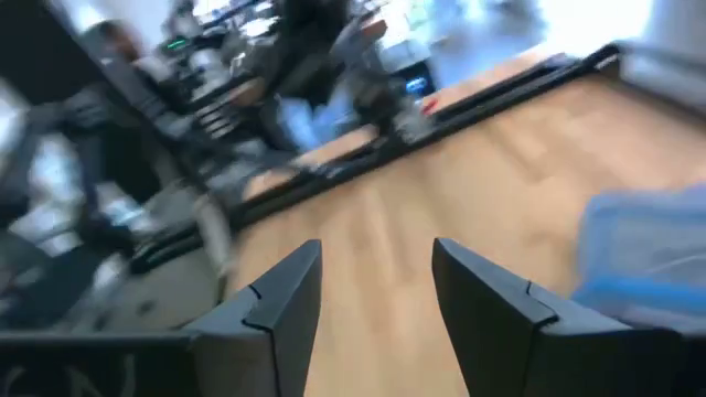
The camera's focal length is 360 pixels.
Q: Depth estimate for point (377, 321), please. Measure in metres. Format: JSON
A: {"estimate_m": 0.467}
Q: depth check: point (539, 229) beyond the box at (645, 254)? Format: JSON
A: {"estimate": true}
Q: What distance separates point (227, 366) from the camera (metres)? Format: JSON
A: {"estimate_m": 0.040}
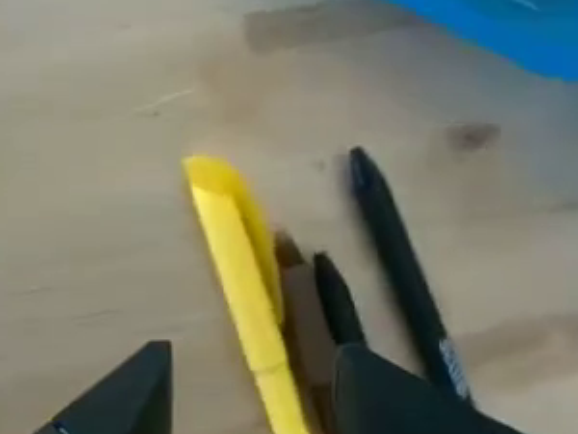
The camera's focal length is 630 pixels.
Q: Depth estimate for the yellow pen at (255, 325), please. Measure in metres. Format: JSON
A: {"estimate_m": 0.179}
Q: depth check: point (295, 78) beyond point (126, 365)? Format: JSON
A: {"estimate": true}
Q: What distance separates point (449, 62) from the camera (metres)? Format: JSON
A: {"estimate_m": 0.212}
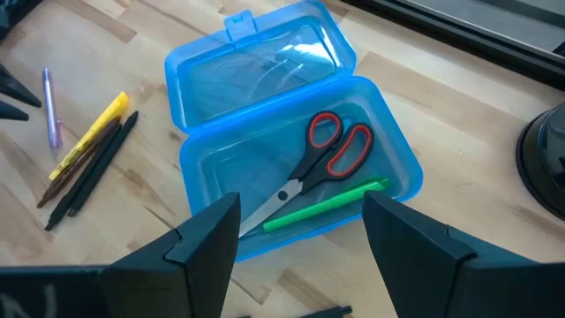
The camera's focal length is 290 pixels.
Q: Depth estimate for point (70, 218), please. Measure in metres. Format: JSON
A: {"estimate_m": 0.331}
Q: What distance separates point (299, 203) from the camera (metres)? Format: JSON
A: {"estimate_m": 0.299}
